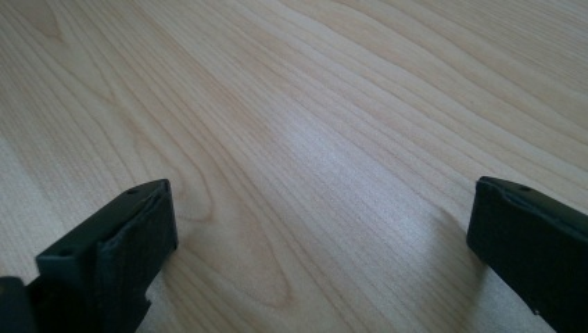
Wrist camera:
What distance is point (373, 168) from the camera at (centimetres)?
roughly 10.7 cm
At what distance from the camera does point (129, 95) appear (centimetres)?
roughly 12.2 cm
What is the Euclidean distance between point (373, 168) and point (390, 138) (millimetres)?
roughly 15 mm
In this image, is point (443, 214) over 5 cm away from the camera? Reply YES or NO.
YES
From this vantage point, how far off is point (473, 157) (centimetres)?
roughly 11.0 cm
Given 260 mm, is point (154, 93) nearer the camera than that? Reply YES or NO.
YES
